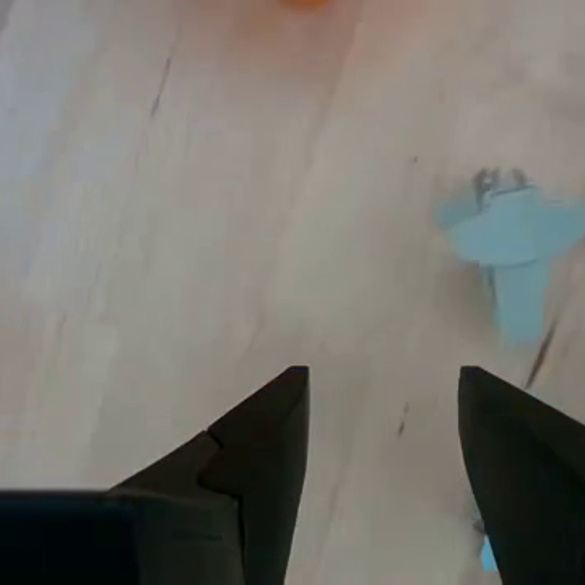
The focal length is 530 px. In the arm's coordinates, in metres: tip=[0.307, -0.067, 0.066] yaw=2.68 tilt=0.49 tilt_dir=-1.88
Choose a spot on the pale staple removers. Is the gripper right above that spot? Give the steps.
Pale staple removers: pixel (507, 246)
Where the gripper would land: (380, 381)
Error right in the picture ≈ 0.035 m
Error up in the picture ≈ 0.037 m
Picture right, in the arm's axes = (cos(yaw), sin(yaw)) = (cos(2.68), sin(2.68)) = (-0.895, 0.445)
Picture up, in the arm's axes = (-sin(yaw), cos(yaw)) = (-0.445, -0.895)
Move = error right × picture right + error up × picture up = 0.035 × (-0.895, 0.445) + 0.037 × (-0.445, -0.895) = (-0.048, -0.018) m
Target = tip + move = (0.307, -0.067) + (-0.048, -0.018) = (0.259, -0.085) m
Distance to move = √((-0.048)² + (-0.018)²) = 0.051 m
Lined up (within 0.02 m)? 0.051 ≥ 0.02, so no
